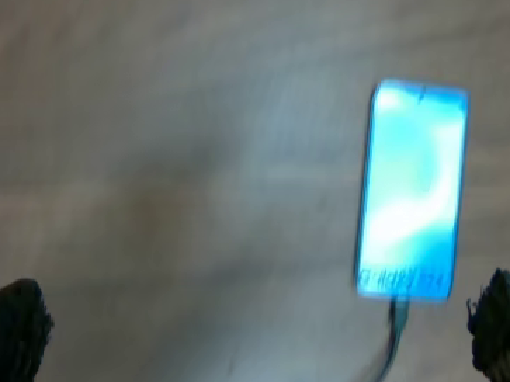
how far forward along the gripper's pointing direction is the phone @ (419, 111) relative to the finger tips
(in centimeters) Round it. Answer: Approximately 26cm
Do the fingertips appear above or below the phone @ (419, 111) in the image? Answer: Below
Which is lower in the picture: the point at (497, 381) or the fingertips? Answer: The point at (497, 381)
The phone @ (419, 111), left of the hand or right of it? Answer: Right
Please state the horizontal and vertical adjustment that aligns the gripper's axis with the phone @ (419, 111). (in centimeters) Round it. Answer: 12cm right, then 6cm down
